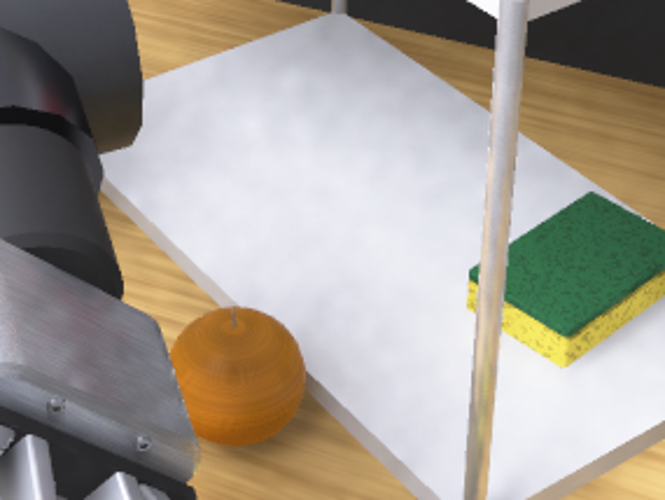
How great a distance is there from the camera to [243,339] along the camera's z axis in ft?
2.562

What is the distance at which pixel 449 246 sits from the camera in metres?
0.918

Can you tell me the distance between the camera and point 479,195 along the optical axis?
0.956 metres

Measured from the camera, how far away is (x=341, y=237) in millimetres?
923

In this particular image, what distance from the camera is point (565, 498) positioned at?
789 millimetres

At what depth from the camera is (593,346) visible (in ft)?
2.786

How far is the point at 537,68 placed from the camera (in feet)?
3.582

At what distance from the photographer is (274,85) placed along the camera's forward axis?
1.048 m
